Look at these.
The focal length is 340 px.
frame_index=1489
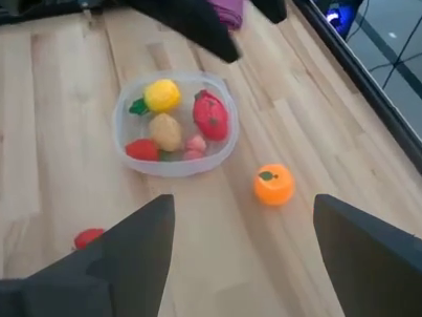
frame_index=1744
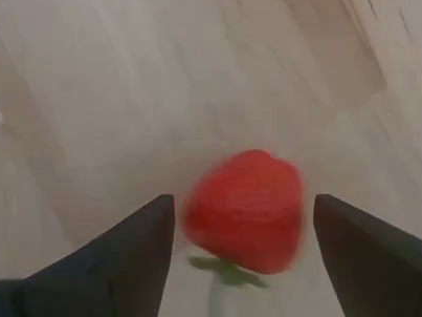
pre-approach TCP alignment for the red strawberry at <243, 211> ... 0.2 cm to the left, 0.1 cm down
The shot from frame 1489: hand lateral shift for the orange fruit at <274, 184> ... 6.2 cm to the right
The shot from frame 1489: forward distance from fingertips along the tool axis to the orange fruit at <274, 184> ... 29.2 cm
